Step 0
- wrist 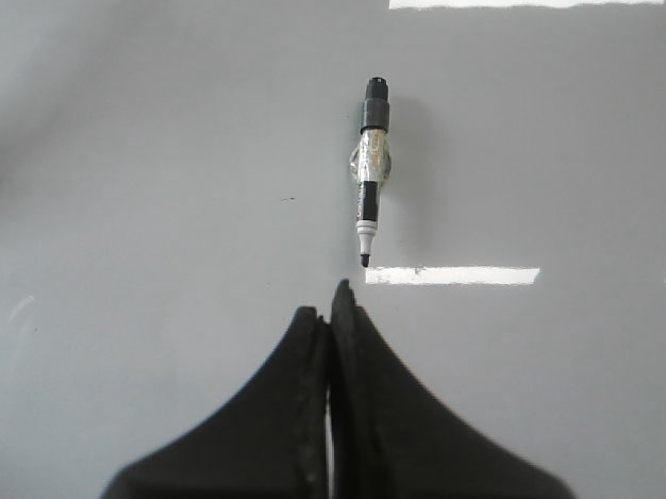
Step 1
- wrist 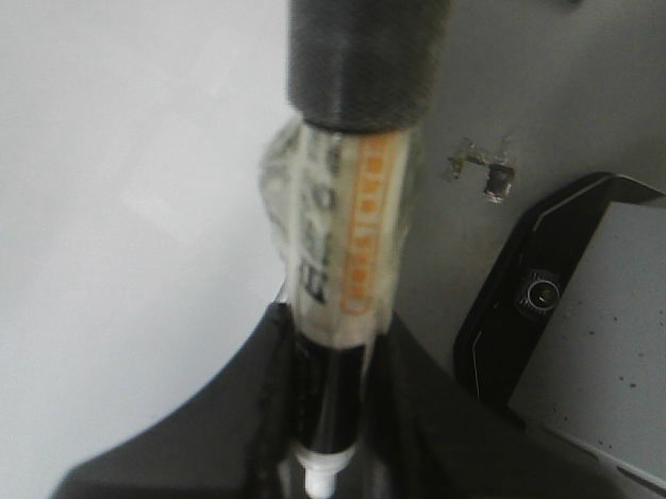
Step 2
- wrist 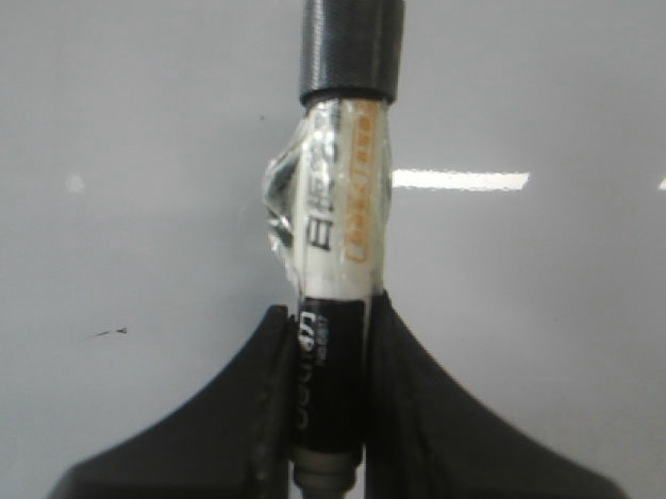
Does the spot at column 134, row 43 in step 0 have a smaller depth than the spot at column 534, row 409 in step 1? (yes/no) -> Yes.
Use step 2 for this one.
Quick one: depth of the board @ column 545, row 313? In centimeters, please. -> 16.2
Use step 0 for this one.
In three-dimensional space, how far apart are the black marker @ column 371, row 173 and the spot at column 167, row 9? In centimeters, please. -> 20.3
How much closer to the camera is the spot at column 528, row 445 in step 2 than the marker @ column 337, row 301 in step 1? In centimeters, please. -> 2.3
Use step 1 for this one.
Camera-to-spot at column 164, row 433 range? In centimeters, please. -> 7.0
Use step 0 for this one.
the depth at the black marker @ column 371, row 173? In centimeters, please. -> 35.0
